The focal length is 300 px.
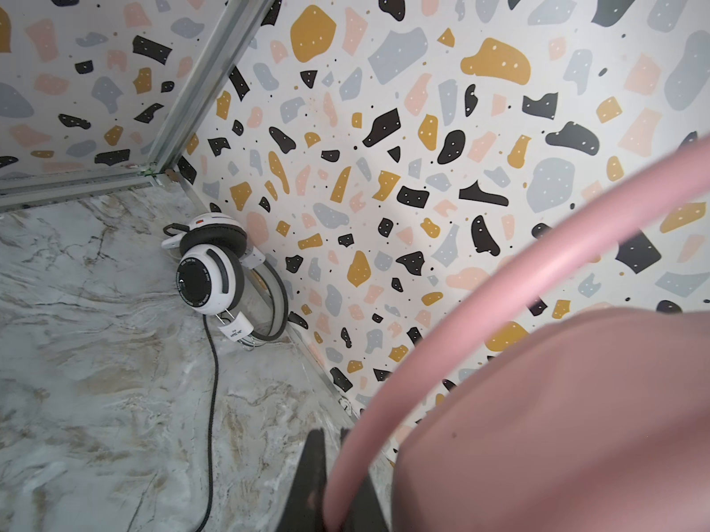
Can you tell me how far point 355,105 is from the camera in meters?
0.431

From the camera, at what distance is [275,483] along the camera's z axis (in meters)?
0.416

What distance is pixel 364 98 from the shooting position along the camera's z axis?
0.424 metres

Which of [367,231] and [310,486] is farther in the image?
[367,231]

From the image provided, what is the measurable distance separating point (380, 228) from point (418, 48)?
0.222m

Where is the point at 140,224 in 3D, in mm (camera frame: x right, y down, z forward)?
(-330, -59, 440)

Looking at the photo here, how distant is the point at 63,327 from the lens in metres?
0.314

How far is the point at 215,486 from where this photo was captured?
357mm

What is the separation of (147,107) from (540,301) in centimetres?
64.9

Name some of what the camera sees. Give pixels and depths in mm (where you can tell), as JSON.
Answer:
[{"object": "white-and-black headset", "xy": [207, 271], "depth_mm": 396}, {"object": "pink headband", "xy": [469, 299]}]

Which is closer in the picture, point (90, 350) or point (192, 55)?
point (90, 350)

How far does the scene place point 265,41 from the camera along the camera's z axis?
43.8 centimetres

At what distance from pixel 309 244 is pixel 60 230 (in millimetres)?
339

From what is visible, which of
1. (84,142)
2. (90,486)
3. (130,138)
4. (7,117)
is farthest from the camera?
(130,138)

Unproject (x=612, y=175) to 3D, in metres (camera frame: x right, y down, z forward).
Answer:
(0.300, -0.098, 0.375)

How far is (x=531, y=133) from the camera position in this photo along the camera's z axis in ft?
1.258

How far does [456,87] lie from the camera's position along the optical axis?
0.389 meters

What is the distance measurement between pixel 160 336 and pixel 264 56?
0.405 metres
